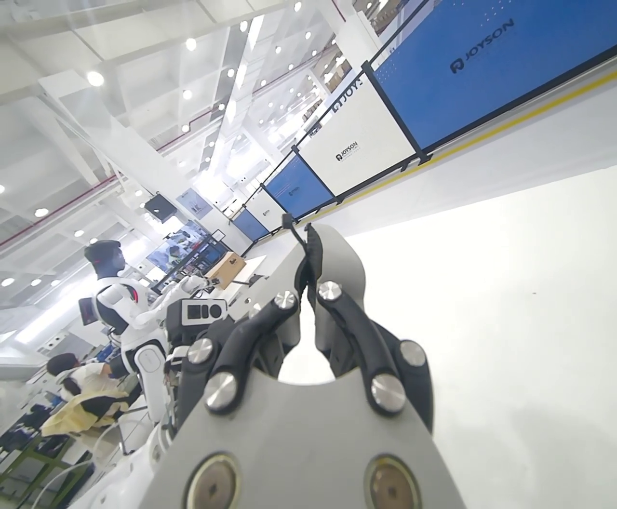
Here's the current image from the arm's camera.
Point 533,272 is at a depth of 0.9 feet.
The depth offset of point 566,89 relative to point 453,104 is -1.3 feet.
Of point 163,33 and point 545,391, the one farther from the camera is point 163,33.
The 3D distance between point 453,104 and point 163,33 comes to 16.1 feet.
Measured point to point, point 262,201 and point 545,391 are 14.5 feet apart.
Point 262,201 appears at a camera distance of 14.2 feet.
